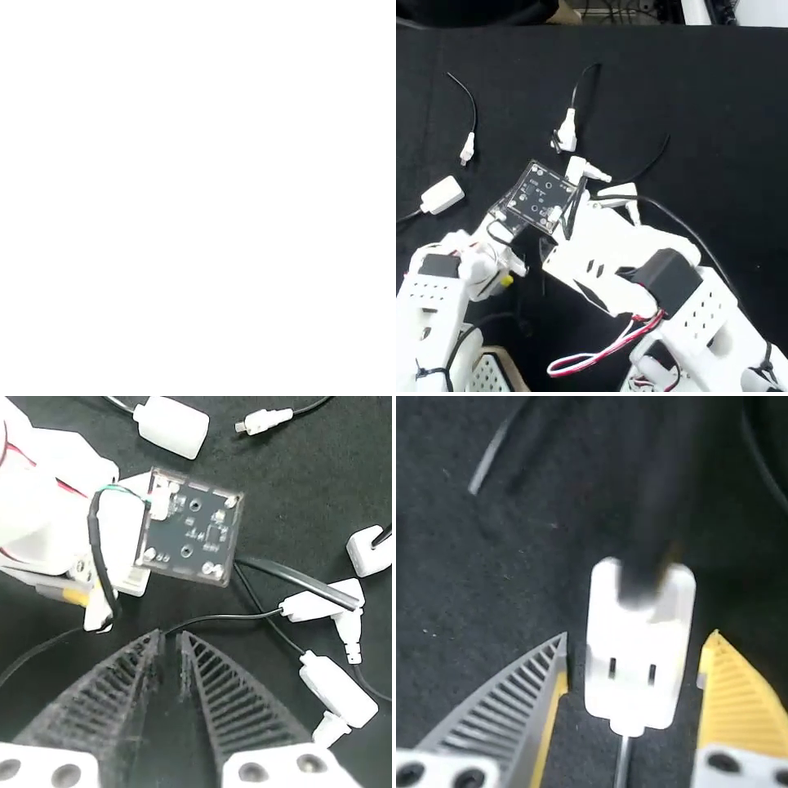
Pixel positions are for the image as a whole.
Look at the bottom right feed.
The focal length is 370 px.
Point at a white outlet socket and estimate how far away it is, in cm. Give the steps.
Position in the image: (635, 666)
Edge pixels: (587, 644), (685, 653)
Apparent size = sqrt((685 - 587)^2 + (653 - 644)^2) = 98 px
Physical size: about 2.9 cm
Distance = focal length * physical size / apparent size = 370 * 2.9 / 98 = 10.9 cm
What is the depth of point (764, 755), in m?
0.072
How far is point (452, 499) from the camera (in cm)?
13.7
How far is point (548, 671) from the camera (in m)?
0.108
